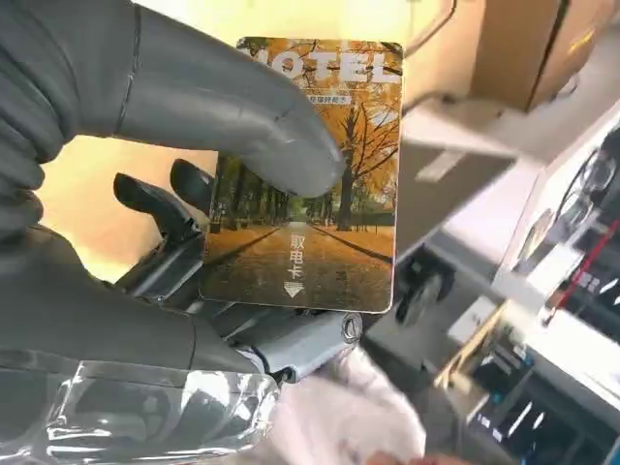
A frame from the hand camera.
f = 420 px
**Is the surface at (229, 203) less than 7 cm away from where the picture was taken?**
no

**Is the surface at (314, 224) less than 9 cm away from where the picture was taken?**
no

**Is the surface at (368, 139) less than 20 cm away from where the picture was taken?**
yes

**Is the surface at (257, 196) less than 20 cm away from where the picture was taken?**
yes

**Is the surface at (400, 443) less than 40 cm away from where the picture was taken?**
no

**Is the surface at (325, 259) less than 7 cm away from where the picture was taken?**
no

